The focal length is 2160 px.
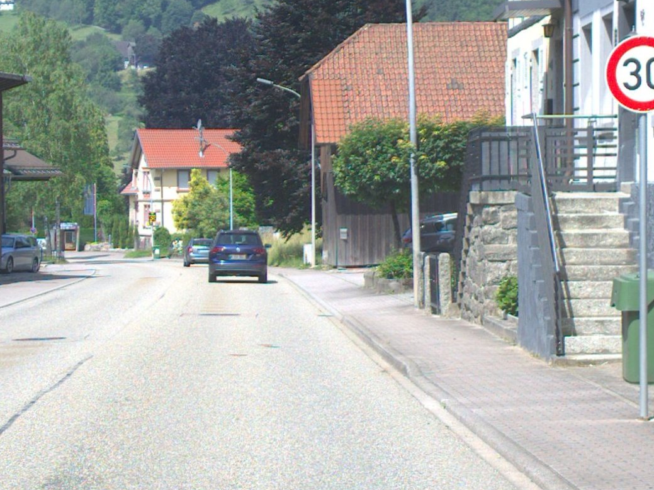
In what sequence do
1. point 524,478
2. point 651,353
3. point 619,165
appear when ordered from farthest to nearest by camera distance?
point 619,165
point 651,353
point 524,478

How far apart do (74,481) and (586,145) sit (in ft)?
62.6

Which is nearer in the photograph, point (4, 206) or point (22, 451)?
point (22, 451)

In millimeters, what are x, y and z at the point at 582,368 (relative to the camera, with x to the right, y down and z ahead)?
(2688, 1295, 22871)

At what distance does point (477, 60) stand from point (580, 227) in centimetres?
5518

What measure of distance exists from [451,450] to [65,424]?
3.21 meters

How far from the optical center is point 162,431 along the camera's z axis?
53.9 feet

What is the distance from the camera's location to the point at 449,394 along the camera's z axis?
2089 cm

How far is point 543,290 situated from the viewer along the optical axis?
2588 cm

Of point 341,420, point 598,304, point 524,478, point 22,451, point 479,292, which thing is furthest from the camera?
point 479,292

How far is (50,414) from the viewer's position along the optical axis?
57.5 feet

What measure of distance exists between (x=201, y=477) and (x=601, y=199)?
1303 centimetres

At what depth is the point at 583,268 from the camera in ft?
80.2

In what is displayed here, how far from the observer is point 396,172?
4862 centimetres

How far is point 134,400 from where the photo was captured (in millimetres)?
19327

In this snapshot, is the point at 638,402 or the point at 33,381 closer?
the point at 638,402

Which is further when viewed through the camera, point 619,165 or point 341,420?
point 619,165

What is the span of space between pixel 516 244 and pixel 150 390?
39.0ft

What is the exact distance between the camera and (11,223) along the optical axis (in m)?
76.0

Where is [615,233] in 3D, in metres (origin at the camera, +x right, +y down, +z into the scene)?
(3.32, -0.13, 25.04)

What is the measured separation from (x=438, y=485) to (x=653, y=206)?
1264 centimetres

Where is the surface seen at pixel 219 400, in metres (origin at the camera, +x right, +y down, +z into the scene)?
(-0.97, 1.40, 19.49)

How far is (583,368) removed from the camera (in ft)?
75.1
